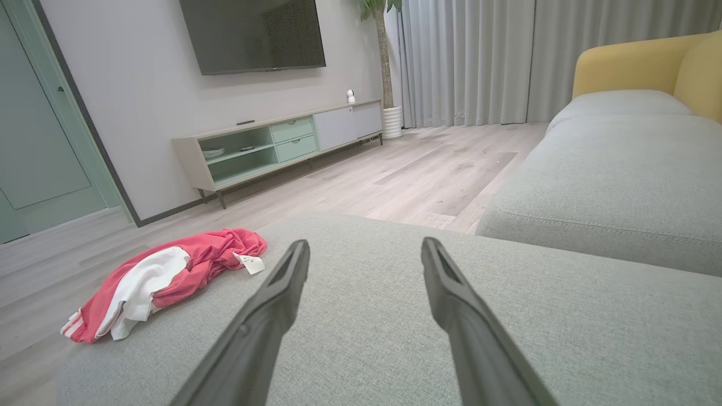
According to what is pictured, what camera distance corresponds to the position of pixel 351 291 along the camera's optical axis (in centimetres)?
32.9

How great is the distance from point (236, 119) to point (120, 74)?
77.0 centimetres

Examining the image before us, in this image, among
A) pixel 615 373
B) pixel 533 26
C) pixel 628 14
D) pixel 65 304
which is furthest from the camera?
pixel 533 26

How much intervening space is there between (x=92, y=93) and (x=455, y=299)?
92.51 inches

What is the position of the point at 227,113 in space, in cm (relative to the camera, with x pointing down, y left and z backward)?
(-89.6, 106.7, -220.7)

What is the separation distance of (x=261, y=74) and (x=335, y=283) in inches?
101.02

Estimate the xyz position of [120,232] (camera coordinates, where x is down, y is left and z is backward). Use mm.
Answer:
(50, 1646, -1858)

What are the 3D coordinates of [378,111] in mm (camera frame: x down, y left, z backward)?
(-1251, -191, -3053)

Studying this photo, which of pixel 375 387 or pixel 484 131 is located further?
pixel 484 131

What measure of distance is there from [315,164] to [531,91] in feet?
8.43

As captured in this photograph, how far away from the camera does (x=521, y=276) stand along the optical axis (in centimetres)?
30.8

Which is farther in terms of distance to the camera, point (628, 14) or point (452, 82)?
point (452, 82)

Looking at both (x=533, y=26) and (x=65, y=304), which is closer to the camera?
(x=65, y=304)

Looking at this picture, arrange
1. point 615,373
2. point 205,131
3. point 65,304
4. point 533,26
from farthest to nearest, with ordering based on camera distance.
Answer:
point 533,26 → point 205,131 → point 65,304 → point 615,373

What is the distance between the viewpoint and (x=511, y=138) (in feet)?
8.41

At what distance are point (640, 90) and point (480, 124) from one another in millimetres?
1870

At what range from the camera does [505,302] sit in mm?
272

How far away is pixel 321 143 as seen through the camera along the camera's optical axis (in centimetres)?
249.8

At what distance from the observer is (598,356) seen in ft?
0.67

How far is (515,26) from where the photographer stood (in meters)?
2.91

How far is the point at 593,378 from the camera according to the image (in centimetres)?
19.2

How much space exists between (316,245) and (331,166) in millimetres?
2291

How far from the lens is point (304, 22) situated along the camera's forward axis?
247.2cm
